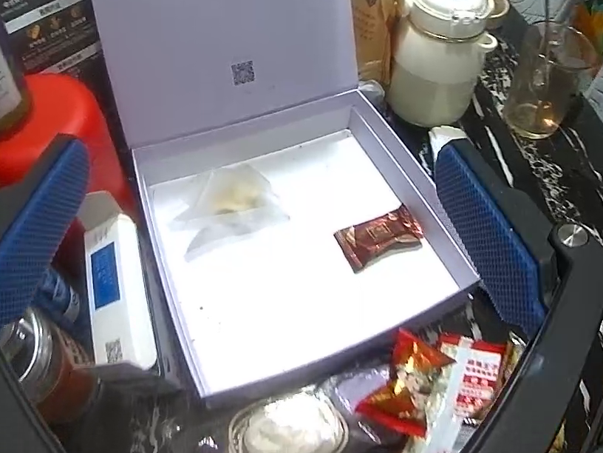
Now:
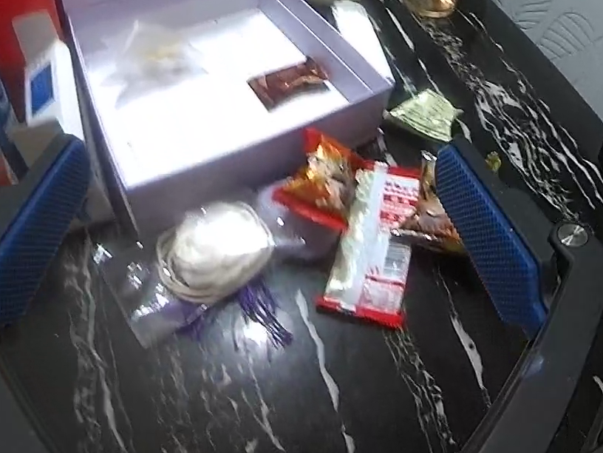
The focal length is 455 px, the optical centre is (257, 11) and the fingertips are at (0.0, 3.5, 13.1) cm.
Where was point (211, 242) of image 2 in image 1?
[286, 435]
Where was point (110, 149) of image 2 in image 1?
[181, 319]
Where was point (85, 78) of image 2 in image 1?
[151, 232]
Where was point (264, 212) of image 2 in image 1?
[343, 409]
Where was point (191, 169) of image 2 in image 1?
[273, 377]
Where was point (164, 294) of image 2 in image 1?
out of view
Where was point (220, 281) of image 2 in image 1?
out of view
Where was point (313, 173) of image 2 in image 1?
[401, 388]
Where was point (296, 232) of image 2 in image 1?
[373, 432]
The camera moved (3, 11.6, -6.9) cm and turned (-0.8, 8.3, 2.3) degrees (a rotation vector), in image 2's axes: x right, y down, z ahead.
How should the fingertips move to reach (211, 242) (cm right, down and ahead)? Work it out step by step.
In image 1: (286, 435)
Lens distortion: too large to triangulate
Depth by eye: about 26.7 cm
Right of the camera: about -3.0 cm
Down from the camera: about 15.0 cm
Offset = (right, down, depth) - fingertips = (-3.0, 15.0, 26.7) - (0.0, 3.5, 13.1) = (-3.0, 11.5, 13.6) cm
Between the fingers? no
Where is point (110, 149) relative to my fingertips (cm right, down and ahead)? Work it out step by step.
In image 1: (181, 319)
Lens distortion: too large to triangulate
Depth by eye: about 29.0 cm
Right of the camera: about -10.1 cm
Down from the camera: about 9.5 cm
Offset = (right, down, depth) - fingertips = (-10.1, 9.5, 29.0) - (0.0, 3.5, 13.1) = (-10.1, 6.0, 15.9) cm
Between the fingers? no
